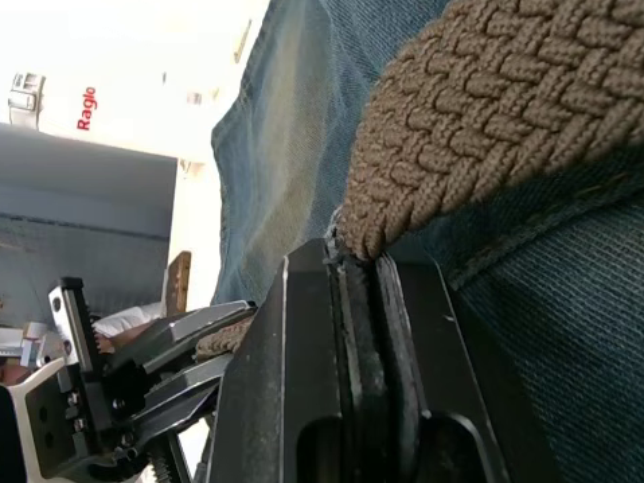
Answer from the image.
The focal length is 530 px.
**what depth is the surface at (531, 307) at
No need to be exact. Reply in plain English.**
It's roughly 4 in from the lens.

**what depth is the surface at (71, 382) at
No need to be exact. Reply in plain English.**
It's roughly 8 in from the lens.

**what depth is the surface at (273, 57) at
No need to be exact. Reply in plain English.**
It's roughly 13 in from the lens.

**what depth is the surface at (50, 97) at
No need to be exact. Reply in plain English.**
It's roughly 21 in from the lens.

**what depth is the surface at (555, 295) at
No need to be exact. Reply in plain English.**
It's roughly 4 in from the lens.

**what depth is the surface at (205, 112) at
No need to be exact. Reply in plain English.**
It's roughly 23 in from the lens.

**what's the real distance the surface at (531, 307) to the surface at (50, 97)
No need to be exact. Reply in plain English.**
Straight line: 22 in.

